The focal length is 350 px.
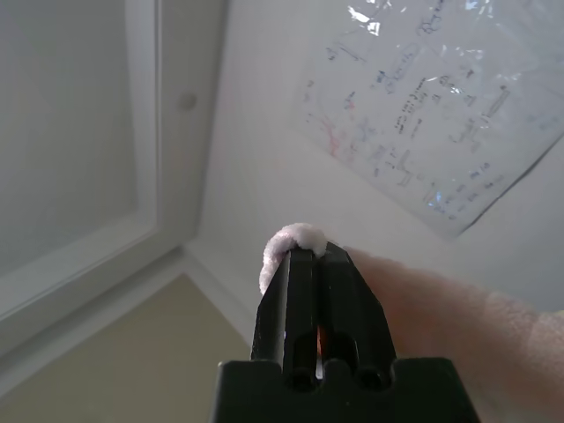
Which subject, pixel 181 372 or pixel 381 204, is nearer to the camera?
pixel 381 204

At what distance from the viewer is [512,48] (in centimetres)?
93.0

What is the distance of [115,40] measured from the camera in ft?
4.281

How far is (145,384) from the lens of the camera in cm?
190.2

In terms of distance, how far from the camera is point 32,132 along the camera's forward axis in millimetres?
1281

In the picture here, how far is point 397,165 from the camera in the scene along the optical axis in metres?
1.290

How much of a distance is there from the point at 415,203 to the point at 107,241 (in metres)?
1.635

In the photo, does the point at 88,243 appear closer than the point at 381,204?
No

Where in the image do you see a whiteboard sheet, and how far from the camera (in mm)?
(441, 97), 1093 mm

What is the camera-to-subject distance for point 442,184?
1.216 m

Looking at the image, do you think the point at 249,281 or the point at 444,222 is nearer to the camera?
the point at 444,222

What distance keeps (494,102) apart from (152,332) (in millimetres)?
2067

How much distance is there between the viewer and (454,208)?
4.038 feet

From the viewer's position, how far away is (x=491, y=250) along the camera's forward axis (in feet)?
4.002

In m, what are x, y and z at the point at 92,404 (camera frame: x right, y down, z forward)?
(-0.949, 1.007, 1.778)

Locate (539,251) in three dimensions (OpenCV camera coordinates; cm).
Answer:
(86.8, 13.5, 112.1)

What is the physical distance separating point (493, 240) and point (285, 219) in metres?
0.930

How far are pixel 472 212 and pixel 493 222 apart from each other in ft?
0.236
